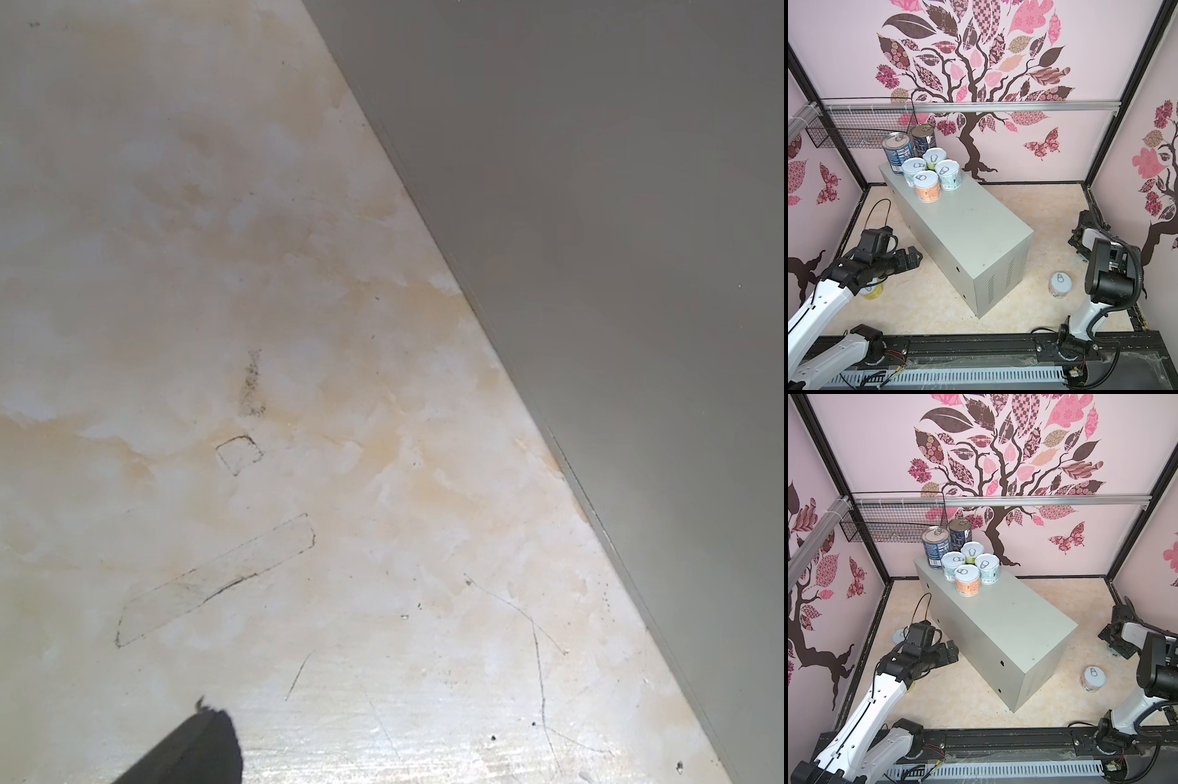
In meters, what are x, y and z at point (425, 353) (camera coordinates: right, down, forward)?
(0.015, -0.015, 0.250)

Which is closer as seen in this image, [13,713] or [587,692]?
[13,713]

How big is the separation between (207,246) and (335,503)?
99mm

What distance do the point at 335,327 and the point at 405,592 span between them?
9.9 cm

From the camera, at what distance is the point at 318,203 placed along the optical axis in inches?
9.76

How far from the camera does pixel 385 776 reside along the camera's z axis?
238 millimetres

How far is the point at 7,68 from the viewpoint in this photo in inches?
9.30

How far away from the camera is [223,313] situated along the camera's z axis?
0.240 m

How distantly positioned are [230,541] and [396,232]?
124mm

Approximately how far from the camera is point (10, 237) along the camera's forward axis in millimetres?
233

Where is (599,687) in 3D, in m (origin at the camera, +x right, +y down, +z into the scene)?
(0.090, 0.119, 0.252)

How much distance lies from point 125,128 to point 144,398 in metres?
0.088

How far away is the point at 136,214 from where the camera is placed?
23.9 cm

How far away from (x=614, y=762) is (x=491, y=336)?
7.02 inches

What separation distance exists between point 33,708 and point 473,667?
0.478 ft

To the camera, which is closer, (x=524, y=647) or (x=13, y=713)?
(x=13, y=713)

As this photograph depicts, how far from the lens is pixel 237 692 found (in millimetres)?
233

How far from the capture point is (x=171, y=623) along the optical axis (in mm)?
231

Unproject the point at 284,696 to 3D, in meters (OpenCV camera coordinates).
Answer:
(-0.036, 0.102, 0.235)

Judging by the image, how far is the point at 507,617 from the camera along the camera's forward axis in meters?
0.248
